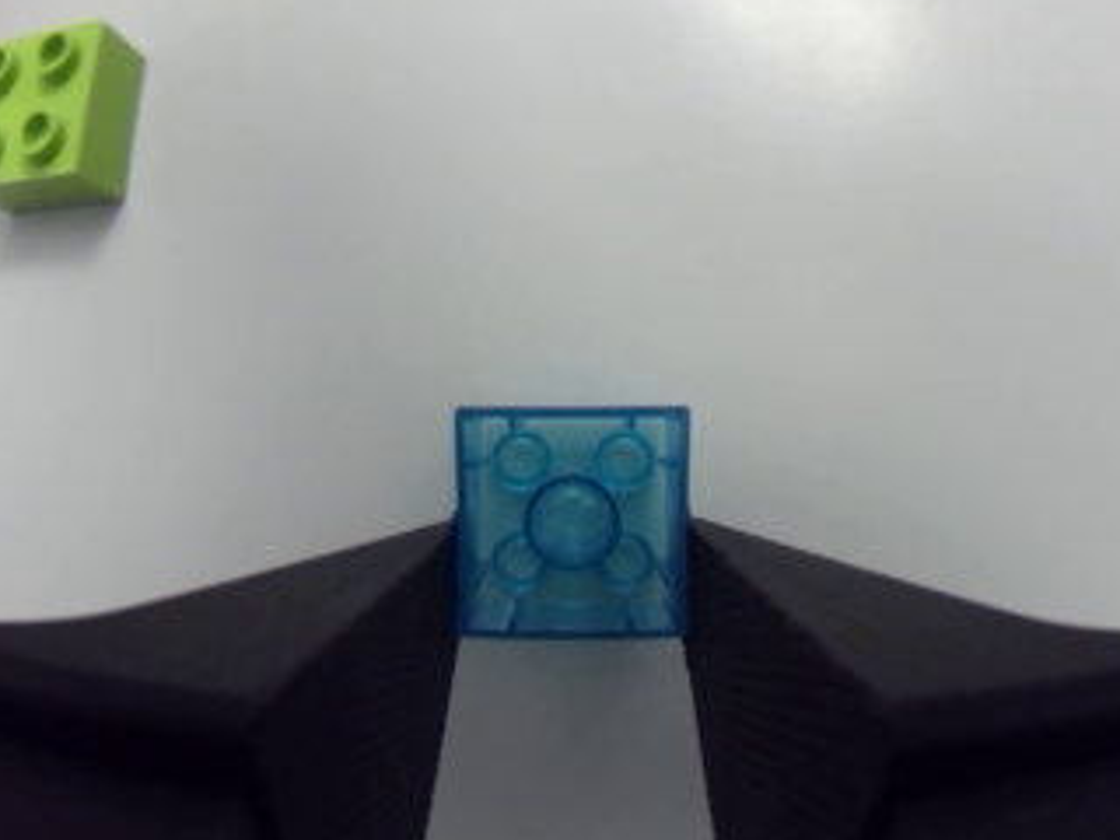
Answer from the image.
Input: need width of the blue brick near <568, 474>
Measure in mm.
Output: The blue brick near <568, 474> is approximately 29 mm in width.
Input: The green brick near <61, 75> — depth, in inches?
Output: Relative to the camera, the green brick near <61, 75> sits at a depth of 4.7 in.
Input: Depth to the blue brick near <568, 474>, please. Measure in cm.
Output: The blue brick near <568, 474> has a depth from the camera of 10.1 cm.
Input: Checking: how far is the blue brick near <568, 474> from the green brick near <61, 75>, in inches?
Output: The real-world distance between the blue brick near <568, 474> and the green brick near <61, 75> is approximately 4.6 in.
